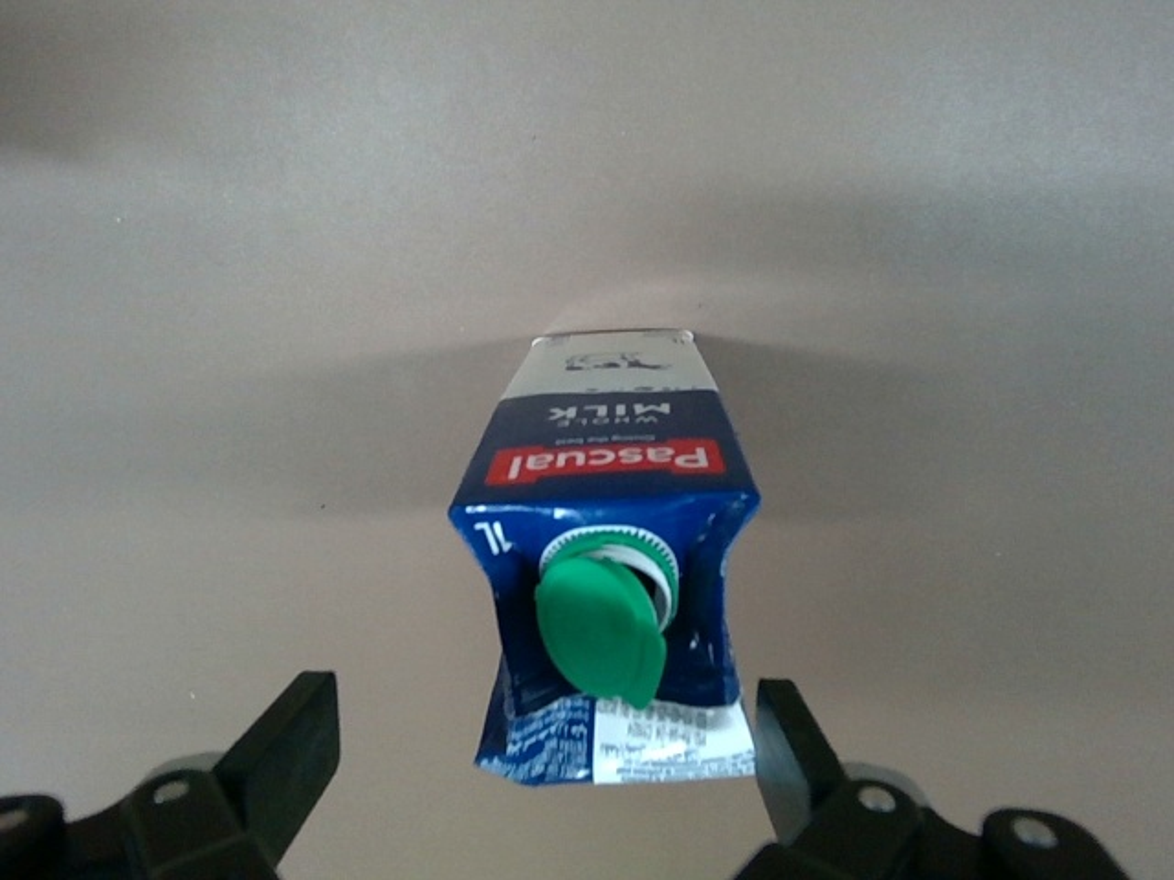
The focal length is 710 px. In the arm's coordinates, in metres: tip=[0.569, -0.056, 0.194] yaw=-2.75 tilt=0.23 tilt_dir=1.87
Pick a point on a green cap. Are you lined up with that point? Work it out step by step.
Green cap: at (606, 618)
Going straight down, the gripper lands at: (548, 716)
Error right in the image ≈ 0.013 m
Error up in the image ≈ 0.032 m
Image right, in the arm's axes = (cos(yaw), sin(yaw)) = (cos(-2.75), sin(-2.75)) = (-0.924, -0.382)
Image up, in the arm's axes = (-sin(yaw), cos(yaw)) = (0.382, -0.924)
Move = error right × image right + error up × image up = 0.013 × (-0.924, -0.382) + 0.032 × (0.382, -0.924) = (0.000, -0.035) m
Goal = tip + move = (0.569, -0.056) + (0.000, -0.035) = (0.569, -0.091) m
Distance to move = √(0.000² + (-0.035)²) = 0.035 m
Lined up (within 0.02 m)? 0.035 ≥ 0.02, so no
